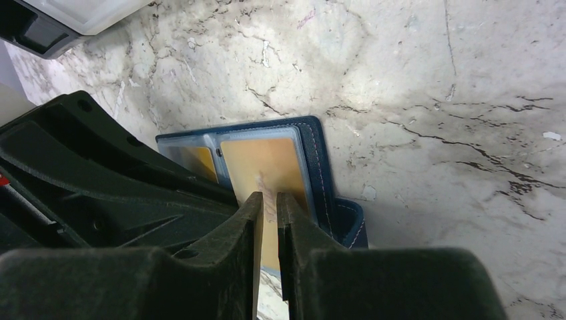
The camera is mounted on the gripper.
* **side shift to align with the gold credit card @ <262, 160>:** left by 0.2in
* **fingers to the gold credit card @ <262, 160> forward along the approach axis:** 0.7in
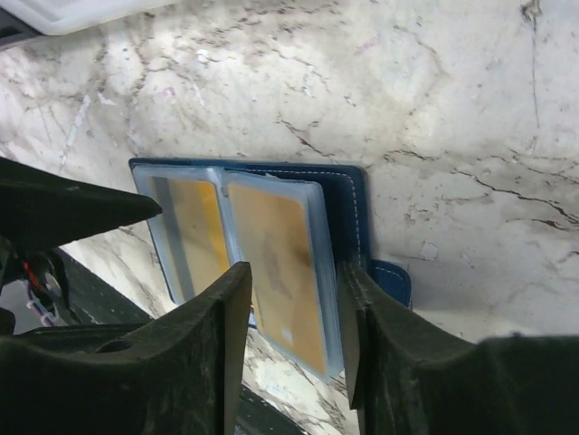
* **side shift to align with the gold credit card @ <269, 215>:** left by 0.5in
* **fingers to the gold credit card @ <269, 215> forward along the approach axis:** 1.1in
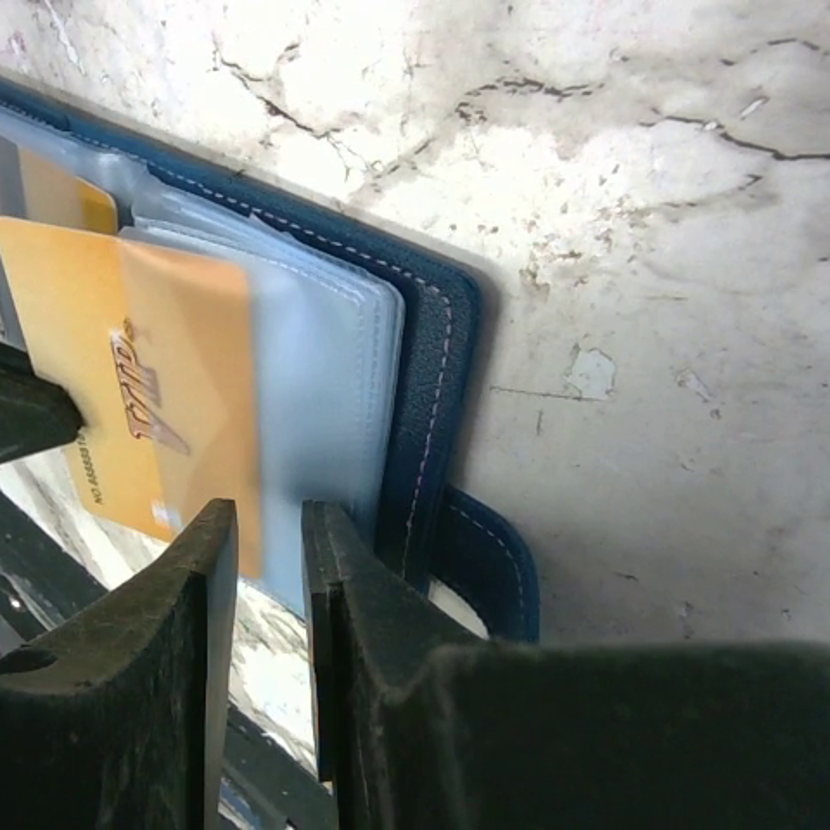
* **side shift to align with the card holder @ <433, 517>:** right by 1.1in
